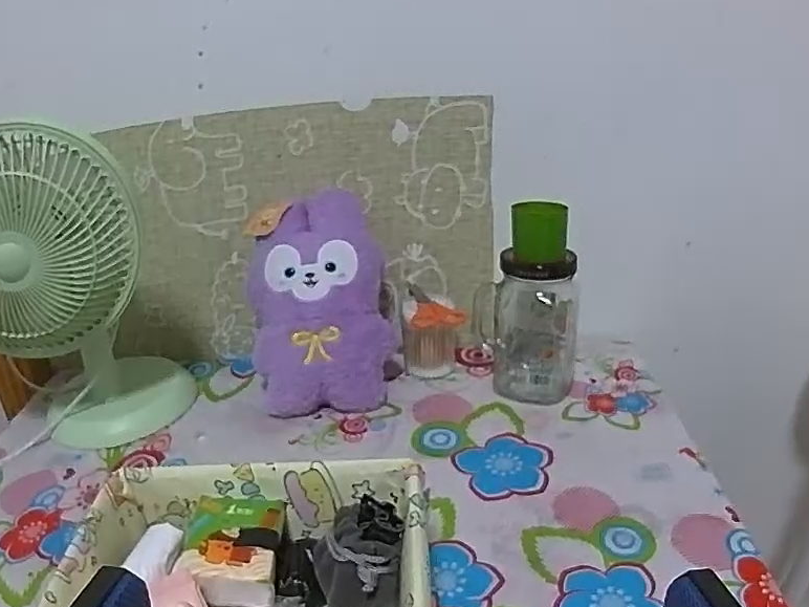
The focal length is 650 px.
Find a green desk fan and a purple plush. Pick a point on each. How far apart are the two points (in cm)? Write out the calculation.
Green desk fan: at (28, 240), depth ≈ 44.4 cm
Purple plush: at (325, 344), depth ≈ 59.5 cm
Gap in the image plane ≈ 24.0 cm
Depth gap = 59.5 − 44.4 = 15.1 cm
Straight-line distance = √(gap in the image plane² + depth gap²) = √(24.0² + 15.1²) = 28.4 cm
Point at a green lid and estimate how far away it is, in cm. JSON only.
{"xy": [534, 221], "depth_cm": 54.5}
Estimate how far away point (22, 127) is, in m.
0.41
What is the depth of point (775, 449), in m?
0.81
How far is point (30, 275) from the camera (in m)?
0.46
